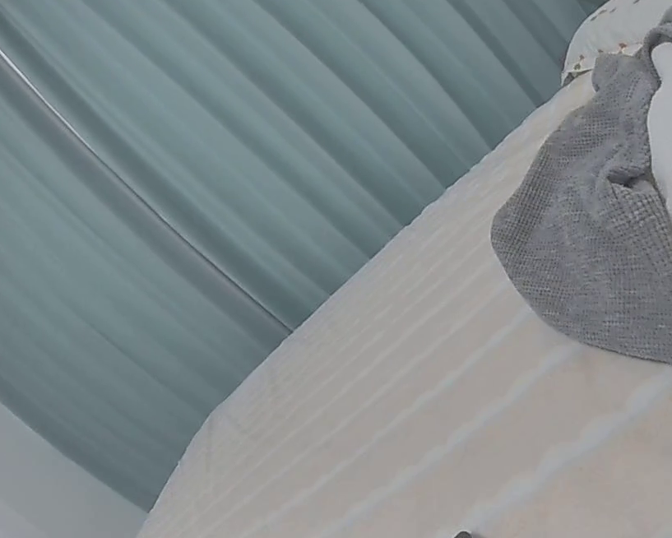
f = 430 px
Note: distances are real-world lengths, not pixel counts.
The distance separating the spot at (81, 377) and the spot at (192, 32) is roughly 1.6 meters.
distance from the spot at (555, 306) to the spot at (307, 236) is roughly 1.3 meters
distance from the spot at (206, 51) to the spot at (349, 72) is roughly 0.5 meters
